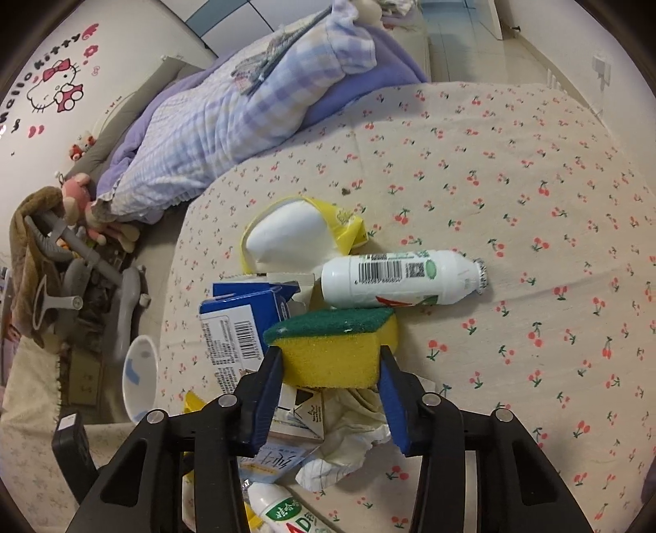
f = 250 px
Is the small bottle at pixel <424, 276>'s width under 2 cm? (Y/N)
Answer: N.
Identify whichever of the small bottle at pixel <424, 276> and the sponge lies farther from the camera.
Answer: small bottle
